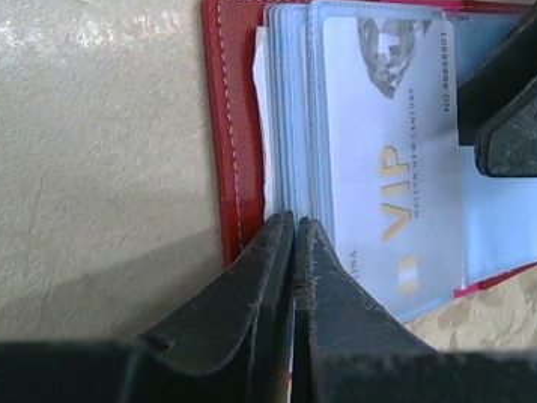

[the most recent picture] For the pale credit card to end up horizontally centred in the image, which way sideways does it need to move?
left
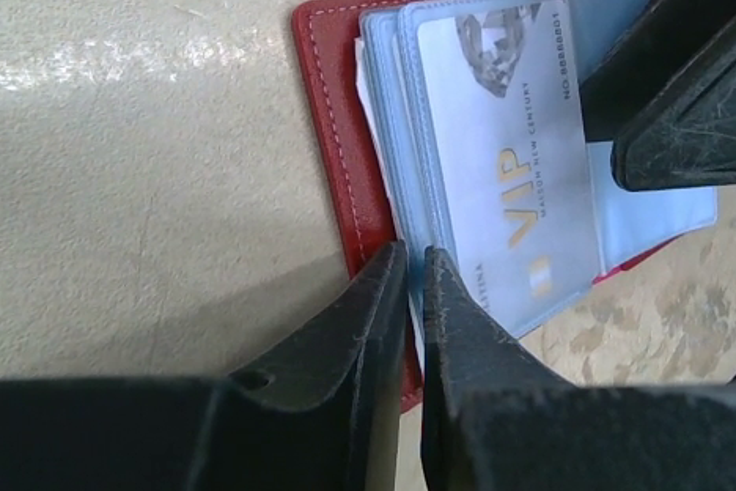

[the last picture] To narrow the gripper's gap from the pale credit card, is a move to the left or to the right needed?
right
